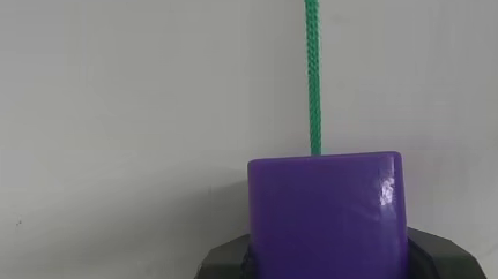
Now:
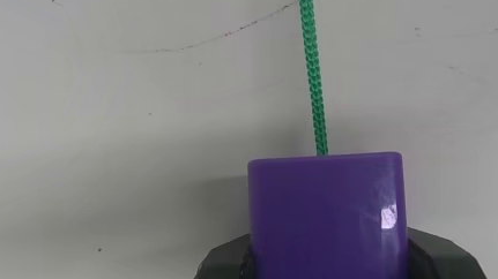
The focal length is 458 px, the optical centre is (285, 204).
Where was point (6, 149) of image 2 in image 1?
out of view
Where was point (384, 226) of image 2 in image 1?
moved
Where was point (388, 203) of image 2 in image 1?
moved
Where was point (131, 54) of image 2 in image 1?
hidden
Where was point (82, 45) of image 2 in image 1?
hidden
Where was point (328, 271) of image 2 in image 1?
moved
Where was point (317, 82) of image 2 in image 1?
moved
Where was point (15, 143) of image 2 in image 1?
out of view
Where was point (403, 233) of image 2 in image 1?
on the gripper
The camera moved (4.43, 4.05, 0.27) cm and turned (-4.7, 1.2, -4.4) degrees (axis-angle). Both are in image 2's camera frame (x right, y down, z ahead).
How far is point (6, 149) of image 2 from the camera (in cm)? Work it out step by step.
Match in image 1: out of view, so can't triangulate
Depth by eye: about 11.3 cm
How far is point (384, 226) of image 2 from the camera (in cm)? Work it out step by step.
Match in image 1: it moved, so can't triangulate
Depth by eye: about 8.3 cm
